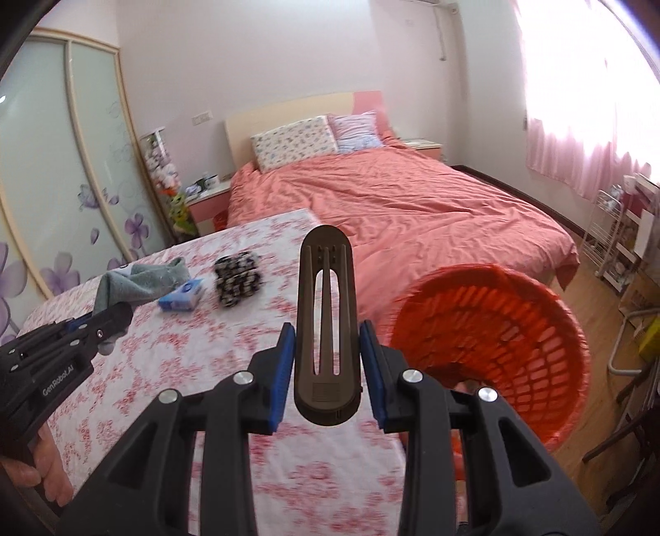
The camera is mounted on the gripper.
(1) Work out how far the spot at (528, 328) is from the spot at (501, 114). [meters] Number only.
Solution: 2.758
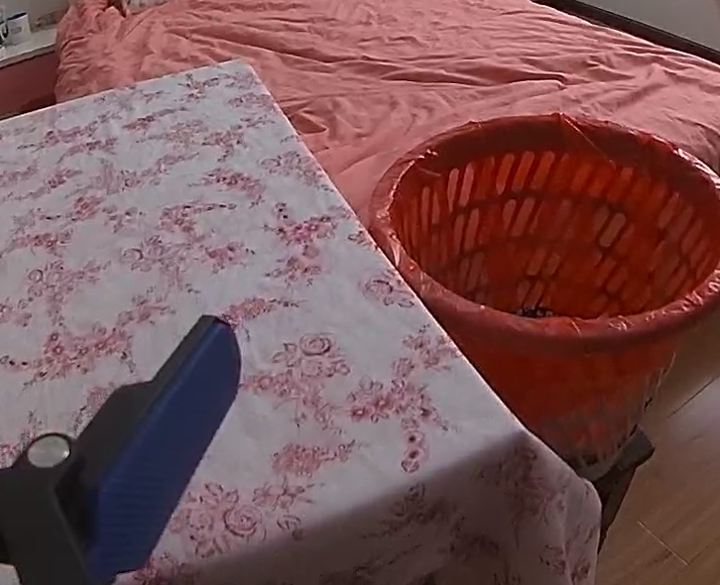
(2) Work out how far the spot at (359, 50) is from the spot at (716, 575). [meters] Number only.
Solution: 1.418
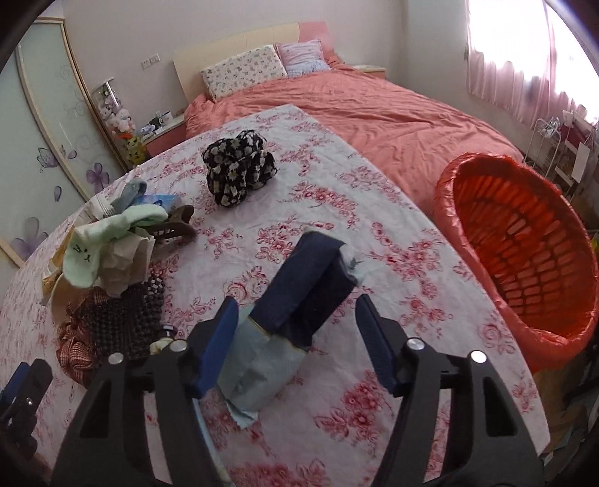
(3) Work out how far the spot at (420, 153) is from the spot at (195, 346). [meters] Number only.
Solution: 0.792
